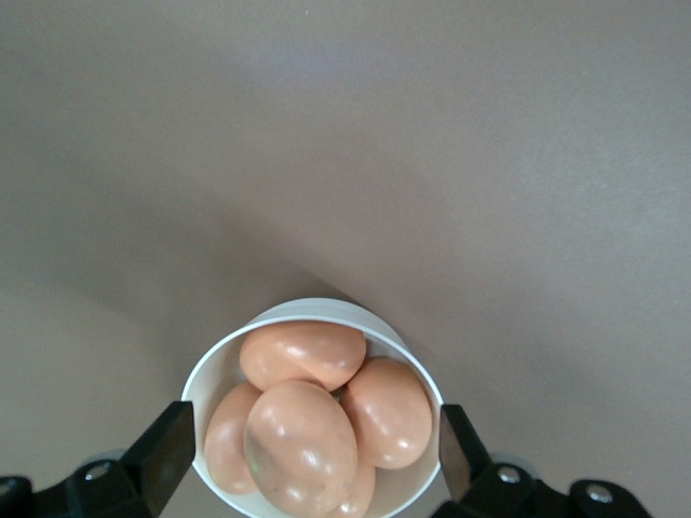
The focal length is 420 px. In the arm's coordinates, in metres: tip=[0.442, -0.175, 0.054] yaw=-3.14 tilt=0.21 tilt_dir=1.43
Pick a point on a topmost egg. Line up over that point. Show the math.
Topmost egg: pixel (300, 445)
Where the gripper would land: (320, 412)
Offset right in the image ≈ -0.007 m
Offset up in the image ≈ -0.008 m
Image right, in the arm's axes = (cos(yaw), sin(yaw)) = (cos(-3.14), sin(-3.14)) = (-1.000, -0.002)
Image up, in the arm's axes = (-sin(yaw), cos(yaw)) = (0.002, -1.000)
Move = offset right × image right + offset up × image up = -0.007 × (-1.000, -0.002) + (-0.008) × (0.002, -1.000) = (0.007, 0.008) m
Goal = tip + move = (0.442, -0.175) + (0.007, 0.008) = (0.449, -0.167) m
Length of the move = √(0.007² + 0.008²) = 0.011 m
Already lined up (within 0.02 m)? 0.011 < 0.02, so yes
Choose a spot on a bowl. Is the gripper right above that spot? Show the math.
Bowl: pixel (325, 315)
Where the gripper would land: (320, 412)
Offset right in the image ≈ 0.001 m
Offset up in the image ≈ 0.030 m
Image right, in the arm's axes = (cos(yaw), sin(yaw)) = (cos(-3.14), sin(-3.14)) = (-1.000, -0.002)
Image up, in the arm's axes = (-sin(yaw), cos(yaw)) = (0.002, -1.000)
Move = offset right × image right + offset up × image up = 0.001 × (-1.000, -0.002) + 0.030 × (0.002, -1.000) = (-0.001, -0.030) m
Goal = tip + move = (0.442, -0.175) + (-0.001, -0.030) = (0.441, -0.205) m
Length of the move = √((-0.001)² + (-0.030)²) = 0.030 m
Lined up (within 0.02 m)? 0.030 ≥ 0.02, so no
